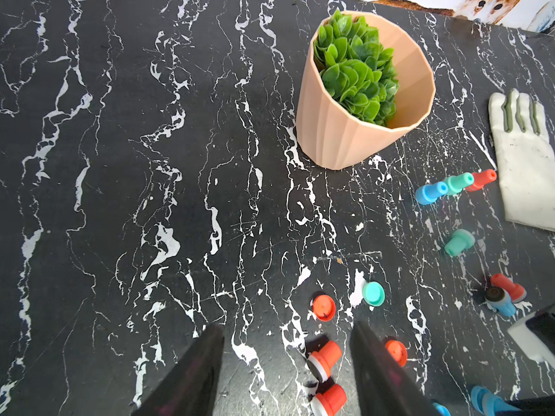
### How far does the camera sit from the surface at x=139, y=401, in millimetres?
Around 225 mm.

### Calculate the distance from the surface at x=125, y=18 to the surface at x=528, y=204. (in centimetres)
The distance is about 66.2 cm.

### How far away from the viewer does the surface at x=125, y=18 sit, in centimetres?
32.3 cm or so.

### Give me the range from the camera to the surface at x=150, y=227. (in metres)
The camera is 0.263 m from the surface at x=150, y=227.

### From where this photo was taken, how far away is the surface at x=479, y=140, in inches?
I'd estimate 15.2 in.

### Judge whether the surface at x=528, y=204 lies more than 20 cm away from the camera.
yes

